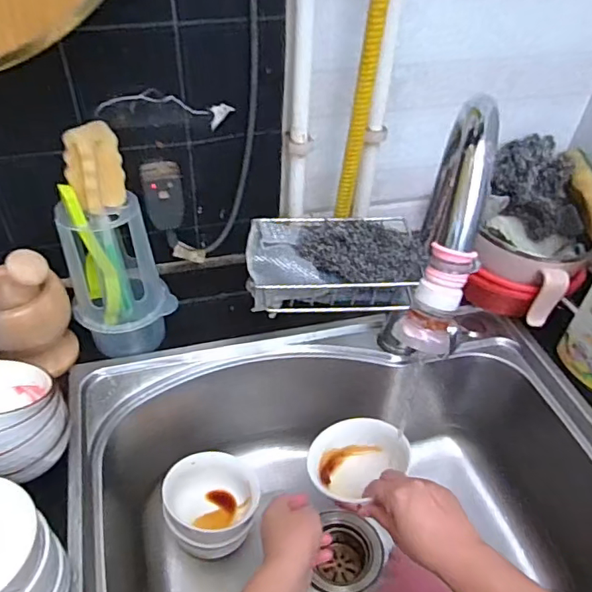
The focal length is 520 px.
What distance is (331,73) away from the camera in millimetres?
611

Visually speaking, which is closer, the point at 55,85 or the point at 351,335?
the point at 55,85

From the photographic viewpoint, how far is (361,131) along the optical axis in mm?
589

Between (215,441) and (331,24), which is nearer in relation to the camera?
(331,24)

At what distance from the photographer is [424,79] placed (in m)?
0.650

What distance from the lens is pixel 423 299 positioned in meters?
0.372

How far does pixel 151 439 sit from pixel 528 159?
58.9 cm

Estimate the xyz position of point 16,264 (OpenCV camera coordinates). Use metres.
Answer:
(-0.283, -0.030, 0.526)

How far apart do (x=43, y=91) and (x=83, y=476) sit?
386 millimetres

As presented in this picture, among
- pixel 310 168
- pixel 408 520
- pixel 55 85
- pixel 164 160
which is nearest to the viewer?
pixel 408 520

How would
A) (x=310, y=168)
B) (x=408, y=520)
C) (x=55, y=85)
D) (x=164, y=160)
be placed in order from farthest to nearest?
(x=310, y=168) > (x=164, y=160) > (x=55, y=85) > (x=408, y=520)

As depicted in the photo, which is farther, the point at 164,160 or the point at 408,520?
the point at 164,160

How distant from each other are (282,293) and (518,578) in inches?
12.97

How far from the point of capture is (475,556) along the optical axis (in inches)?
17.05

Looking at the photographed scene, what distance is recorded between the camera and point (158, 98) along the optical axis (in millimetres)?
572

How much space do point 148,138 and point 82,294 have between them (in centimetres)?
18.6

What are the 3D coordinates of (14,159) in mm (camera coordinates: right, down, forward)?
(-302, -144, 571)

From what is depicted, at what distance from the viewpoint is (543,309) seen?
661 mm

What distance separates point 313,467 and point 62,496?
265mm

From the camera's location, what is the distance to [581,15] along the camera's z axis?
2.165ft

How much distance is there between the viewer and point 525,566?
0.623 m

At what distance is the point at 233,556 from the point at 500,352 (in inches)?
17.29

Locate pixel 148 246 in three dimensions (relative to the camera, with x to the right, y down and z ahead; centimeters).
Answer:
(-17.4, -5.5, 62.0)
